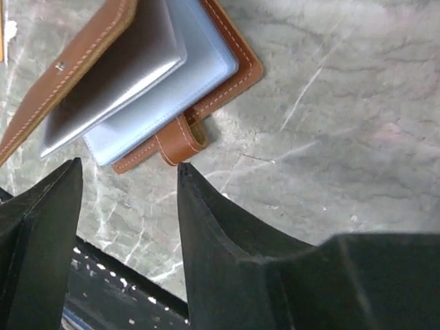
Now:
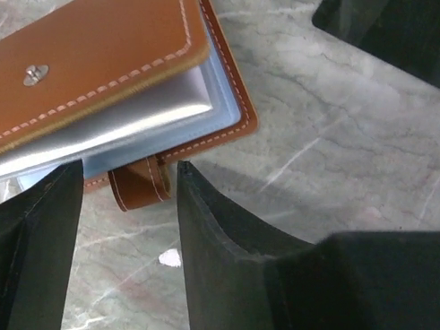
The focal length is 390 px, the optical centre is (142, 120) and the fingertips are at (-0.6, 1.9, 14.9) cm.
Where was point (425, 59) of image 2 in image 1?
out of view
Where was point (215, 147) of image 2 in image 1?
[233, 98]
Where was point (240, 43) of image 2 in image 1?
[232, 4]
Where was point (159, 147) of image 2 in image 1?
[178, 106]
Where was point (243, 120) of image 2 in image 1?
[245, 69]
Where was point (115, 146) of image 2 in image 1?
[122, 108]
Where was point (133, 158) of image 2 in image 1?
[163, 120]
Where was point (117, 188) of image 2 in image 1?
[162, 149]
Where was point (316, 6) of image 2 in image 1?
out of view
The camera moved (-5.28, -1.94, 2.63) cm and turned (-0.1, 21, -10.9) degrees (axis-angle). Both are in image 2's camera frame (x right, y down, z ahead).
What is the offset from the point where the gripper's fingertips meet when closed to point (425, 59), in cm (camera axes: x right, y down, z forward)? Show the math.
In image 1: out of view, so can't triangulate
Depth ≈ 13.1 cm
Right of the camera = (x - centre x) × depth / focal length = (425 - 142) × 13.1 / 390 = 9.5 cm
Down from the camera = (y - centre y) × depth / focal length = (59 - 120) × 13.1 / 390 = -2.0 cm
From the fingertips = (right, down, depth) - fingertips = (9.5, -2.0, 13.1) - (-0.6, 1.9, 14.9) = (10.1, -3.9, -1.8) cm
Between the fingers? no
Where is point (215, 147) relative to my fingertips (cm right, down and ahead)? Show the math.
In image 1: (233, 98)
Lens distortion: small
Corrected for the turn = (233, 98) rotated by (0.1, -21, 10.9) degrees = (92, 101)
Shift in x = 92 - 215 = -123 px
Pixels from centre = 92 - 142 = -50 px
Depth = (focal length × move right - pixels from centre × move ahead) / shift = (390 × (-5.28) - (-50) × 2.63) / (-123) = (-2059.2 - (-131.5)) / (-123) = -1927.7 / (-123) = 15.7 cm
Right of the camera = (x - centre x) × depth / focal length = (215 - 142) × 15.7 / 390 = 2.9 cm
Down from the camera = (y - centre y) × depth / focal length = (147 - 120) × 15.7 / 390 = 1.1 cm
From the fingertips = (right, down, depth) - fingertips = (2.9, 1.1, 15.7) - (-0.6, 1.9, 14.9) = (3.5, -0.8, 0.8) cm
Between the fingers? maybe
